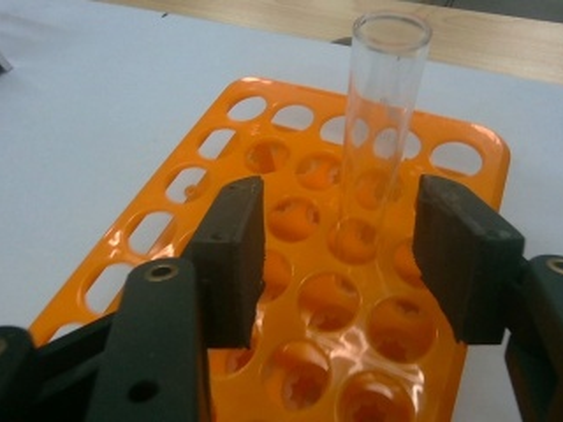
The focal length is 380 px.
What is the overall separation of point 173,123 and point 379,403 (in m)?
0.200

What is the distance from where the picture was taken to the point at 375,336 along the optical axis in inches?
4.16

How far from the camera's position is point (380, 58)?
7.1 cm

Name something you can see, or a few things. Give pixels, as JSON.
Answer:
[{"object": "clear glass tube", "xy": [384, 115]}]

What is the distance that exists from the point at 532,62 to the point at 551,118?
0.081m

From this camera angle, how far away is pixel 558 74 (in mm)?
241

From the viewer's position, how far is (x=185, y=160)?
15.6 centimetres

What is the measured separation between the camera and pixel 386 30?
0.241 ft

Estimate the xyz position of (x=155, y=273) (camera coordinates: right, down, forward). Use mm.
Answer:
(-24, 12, 75)

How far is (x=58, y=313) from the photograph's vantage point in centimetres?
12.7

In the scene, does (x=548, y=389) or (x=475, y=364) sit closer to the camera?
(x=548, y=389)

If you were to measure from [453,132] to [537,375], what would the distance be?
10.2 centimetres

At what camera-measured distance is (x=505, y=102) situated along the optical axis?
0.209m

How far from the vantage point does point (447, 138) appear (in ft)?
0.464

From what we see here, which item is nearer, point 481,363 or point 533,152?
point 481,363

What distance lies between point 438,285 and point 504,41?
26.6cm

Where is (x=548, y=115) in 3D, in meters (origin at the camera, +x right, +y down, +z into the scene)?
(0.147, -0.053, 0.198)
